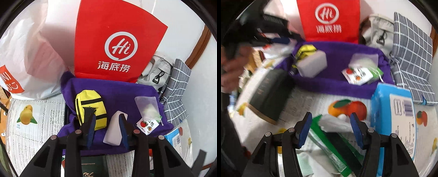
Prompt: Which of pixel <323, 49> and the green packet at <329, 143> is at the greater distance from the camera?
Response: pixel <323, 49>

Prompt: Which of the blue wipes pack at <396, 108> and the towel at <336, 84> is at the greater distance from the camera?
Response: towel

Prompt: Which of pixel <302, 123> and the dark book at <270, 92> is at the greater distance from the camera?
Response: dark book at <270, 92>

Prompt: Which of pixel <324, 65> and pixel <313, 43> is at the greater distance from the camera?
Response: pixel <313, 43>

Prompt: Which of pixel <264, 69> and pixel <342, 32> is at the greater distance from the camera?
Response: pixel <264, 69>

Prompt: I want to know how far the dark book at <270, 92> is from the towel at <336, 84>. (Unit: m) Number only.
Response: 0.14

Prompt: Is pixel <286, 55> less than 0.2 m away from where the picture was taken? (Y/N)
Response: N.

